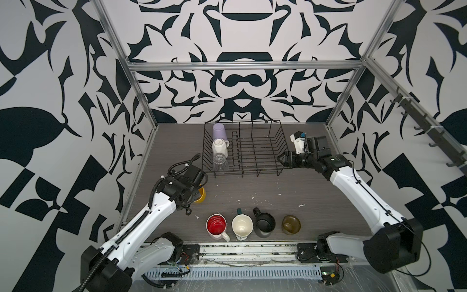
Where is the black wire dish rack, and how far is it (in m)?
(255, 147), 1.080 m
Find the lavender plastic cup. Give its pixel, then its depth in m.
(219, 129), 0.996 m
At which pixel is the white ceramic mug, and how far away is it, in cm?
(219, 145), 95.1 cm
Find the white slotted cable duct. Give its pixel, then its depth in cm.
(278, 271), 71.8 cm
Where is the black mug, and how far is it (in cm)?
(265, 222), 83.0 cm
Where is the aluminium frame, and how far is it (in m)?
(359, 65), 0.946 m
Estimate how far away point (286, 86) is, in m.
1.081
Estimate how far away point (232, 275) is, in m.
0.713
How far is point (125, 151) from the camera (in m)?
0.965
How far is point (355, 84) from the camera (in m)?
1.017
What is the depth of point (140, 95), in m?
1.076
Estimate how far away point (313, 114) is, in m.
1.217
